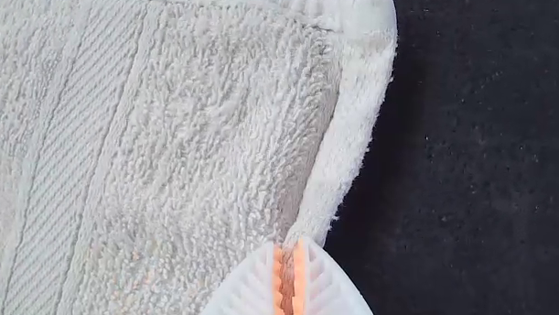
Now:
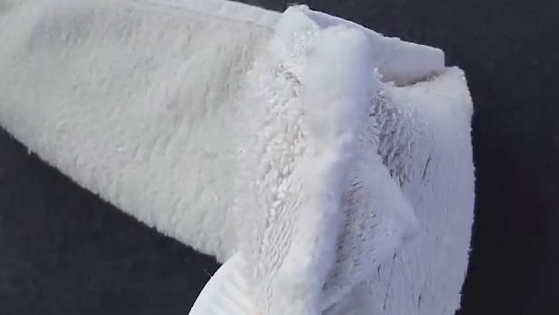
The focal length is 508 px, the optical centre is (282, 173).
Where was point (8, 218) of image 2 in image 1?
out of view
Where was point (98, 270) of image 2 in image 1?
out of view
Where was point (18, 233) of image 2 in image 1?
out of view
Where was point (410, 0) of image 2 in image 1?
out of view
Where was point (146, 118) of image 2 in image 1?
out of view
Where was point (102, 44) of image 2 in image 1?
out of view
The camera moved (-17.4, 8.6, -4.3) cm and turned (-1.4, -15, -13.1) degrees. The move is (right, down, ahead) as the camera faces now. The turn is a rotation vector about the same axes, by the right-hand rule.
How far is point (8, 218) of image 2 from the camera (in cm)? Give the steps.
Match in image 1: out of view, so can't triangulate
Estimated depth ≈ 25.3 cm
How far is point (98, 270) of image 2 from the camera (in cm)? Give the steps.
Match in image 1: out of view, so can't triangulate
Estimated depth ≈ 22.7 cm
